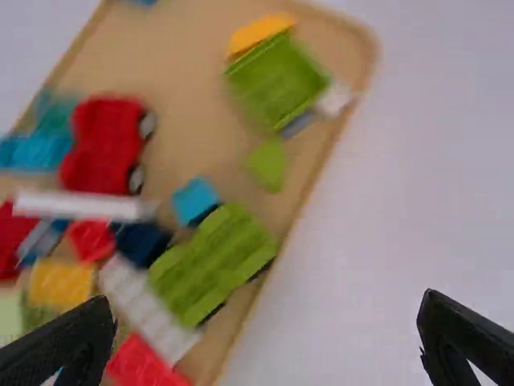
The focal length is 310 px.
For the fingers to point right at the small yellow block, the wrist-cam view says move up.
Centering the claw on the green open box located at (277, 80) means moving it 1.1 centimetres to the right and 4.4 centimetres up.
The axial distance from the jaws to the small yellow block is 23.0 centimetres.
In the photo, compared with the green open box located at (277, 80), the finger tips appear lower.
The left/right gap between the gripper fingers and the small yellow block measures 0.3 centimetres to the left.
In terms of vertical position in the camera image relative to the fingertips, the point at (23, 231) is further up.
